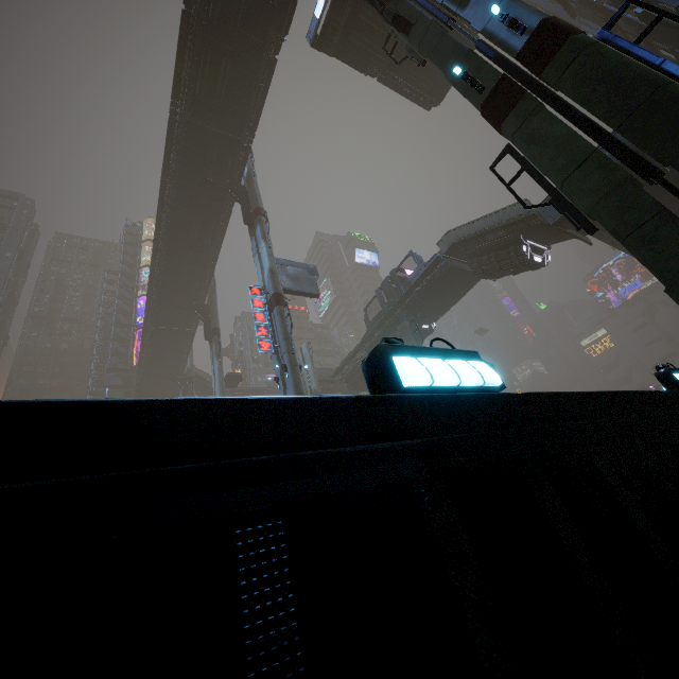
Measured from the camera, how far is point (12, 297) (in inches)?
2384

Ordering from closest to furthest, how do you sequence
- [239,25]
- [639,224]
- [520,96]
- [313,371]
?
1. [639,224]
2. [520,96]
3. [239,25]
4. [313,371]

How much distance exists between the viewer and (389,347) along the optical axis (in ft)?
8.17

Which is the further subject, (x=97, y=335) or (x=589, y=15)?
(x=97, y=335)

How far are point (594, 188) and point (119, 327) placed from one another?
6325 centimetres

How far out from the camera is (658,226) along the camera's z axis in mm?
5848

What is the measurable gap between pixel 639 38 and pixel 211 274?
36.1 m

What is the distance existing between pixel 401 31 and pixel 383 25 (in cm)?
1455

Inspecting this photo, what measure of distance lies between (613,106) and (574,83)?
1.17 meters

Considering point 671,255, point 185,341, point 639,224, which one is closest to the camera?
point 671,255

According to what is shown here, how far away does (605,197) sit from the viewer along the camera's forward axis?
21.5ft

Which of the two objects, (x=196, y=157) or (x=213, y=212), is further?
(x=213, y=212)

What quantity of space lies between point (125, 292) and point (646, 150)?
7166 cm

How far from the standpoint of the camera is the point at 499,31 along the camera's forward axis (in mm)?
8781

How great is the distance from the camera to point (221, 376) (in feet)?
111

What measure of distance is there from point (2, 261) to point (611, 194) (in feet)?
266

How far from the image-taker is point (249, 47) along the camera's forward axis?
849 inches

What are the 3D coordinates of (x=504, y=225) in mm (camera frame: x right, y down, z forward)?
(10281, -7107, 21156)

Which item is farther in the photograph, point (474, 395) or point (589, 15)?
point (589, 15)

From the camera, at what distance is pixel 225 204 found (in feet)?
97.7

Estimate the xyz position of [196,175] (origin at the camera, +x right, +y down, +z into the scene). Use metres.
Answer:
(-11.43, -13.13, 27.19)

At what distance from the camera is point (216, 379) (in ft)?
110

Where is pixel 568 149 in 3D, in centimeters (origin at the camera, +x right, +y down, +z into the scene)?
(481, -401, 714)
